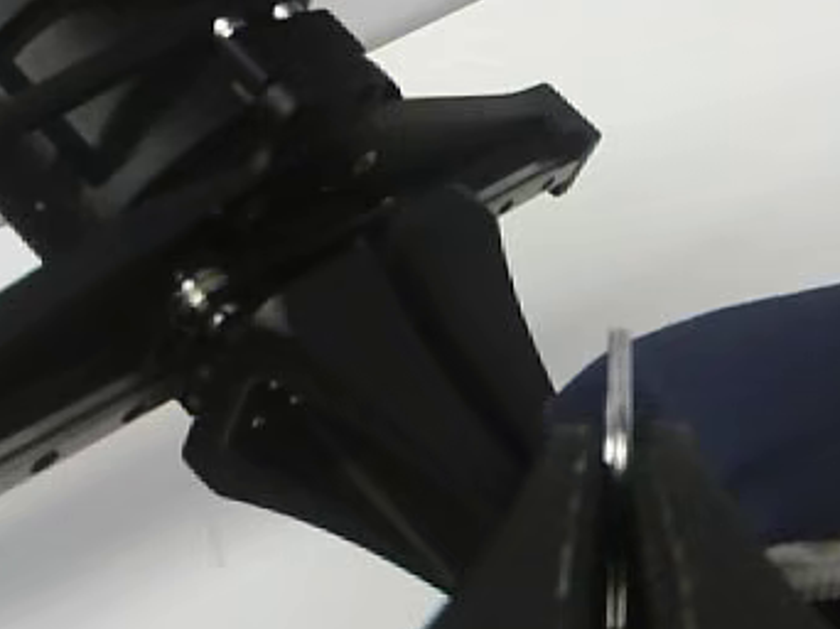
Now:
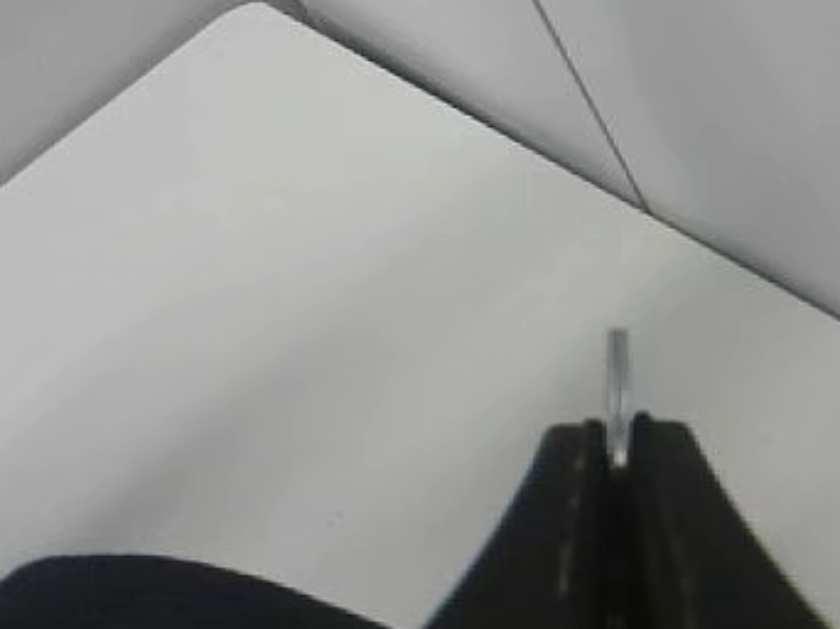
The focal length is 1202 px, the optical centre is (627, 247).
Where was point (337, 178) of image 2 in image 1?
[832, 78]
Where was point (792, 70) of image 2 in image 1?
out of view
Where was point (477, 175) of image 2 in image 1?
out of view
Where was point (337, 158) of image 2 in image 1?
[828, 61]
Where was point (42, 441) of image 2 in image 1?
[559, 233]
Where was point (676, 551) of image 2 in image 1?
on the gripper
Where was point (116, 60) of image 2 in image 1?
out of view
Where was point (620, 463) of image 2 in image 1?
on the gripper
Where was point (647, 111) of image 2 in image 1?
out of view
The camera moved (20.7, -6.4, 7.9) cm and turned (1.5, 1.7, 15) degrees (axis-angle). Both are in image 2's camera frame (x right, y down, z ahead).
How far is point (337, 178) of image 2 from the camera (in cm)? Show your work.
Same point in image 1: (832, 78)
Lens distortion: small
With the camera's turn undone = (832, 78) rotated by (-1.5, -1.7, -15) degrees = (749, 68)
Disparity in x = 749 - 337 = 412 px
Pixels from centre = 749 - 627 = 122 px
Depth = (focal length * move right - pixels from centre * move ahead) / disparity = (1202 * 20.7 - 122 * 7.9) / 412 = (24881.4 - 963.8) / 412 = 23917.6 / 412 = 58.1 cm
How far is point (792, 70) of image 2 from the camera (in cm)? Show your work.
Same point in image 1: out of view, so can't triangulate
Depth by eye: about 30.0 cm
